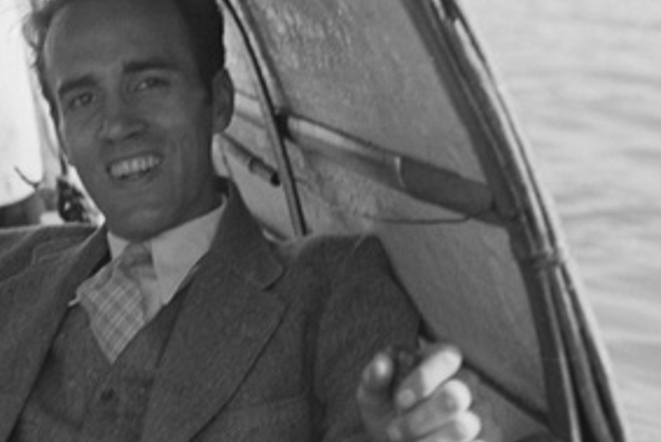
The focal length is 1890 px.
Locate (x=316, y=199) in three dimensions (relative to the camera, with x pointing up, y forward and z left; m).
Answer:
(0.04, 3.47, 0.03)

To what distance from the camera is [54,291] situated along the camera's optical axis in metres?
2.78

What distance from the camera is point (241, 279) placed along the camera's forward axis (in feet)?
8.65

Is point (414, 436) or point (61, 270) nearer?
point (414, 436)

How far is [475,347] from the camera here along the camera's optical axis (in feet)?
8.43

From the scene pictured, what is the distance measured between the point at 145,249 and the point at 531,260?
78 centimetres

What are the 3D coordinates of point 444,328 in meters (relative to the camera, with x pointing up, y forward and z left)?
(-0.15, 2.68, -0.16)

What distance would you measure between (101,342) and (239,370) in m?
0.25

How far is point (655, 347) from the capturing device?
41.5 ft

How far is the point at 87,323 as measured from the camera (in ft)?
8.94

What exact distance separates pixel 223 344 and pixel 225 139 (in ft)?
5.53

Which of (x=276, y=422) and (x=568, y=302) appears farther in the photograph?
(x=276, y=422)

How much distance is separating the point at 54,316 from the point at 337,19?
1.97 feet

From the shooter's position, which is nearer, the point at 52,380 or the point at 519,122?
the point at 519,122

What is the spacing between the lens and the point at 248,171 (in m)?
4.02

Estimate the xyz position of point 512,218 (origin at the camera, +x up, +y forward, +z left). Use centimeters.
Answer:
(0, 213, -20)

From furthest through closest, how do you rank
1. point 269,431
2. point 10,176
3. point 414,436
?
point 10,176, point 269,431, point 414,436

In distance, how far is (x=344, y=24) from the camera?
2.74 meters

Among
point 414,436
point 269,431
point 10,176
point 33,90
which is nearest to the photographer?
point 414,436

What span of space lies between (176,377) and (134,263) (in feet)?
0.80

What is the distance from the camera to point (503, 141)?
2087 mm

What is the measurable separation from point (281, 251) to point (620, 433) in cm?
74

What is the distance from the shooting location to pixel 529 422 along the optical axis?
7.55ft
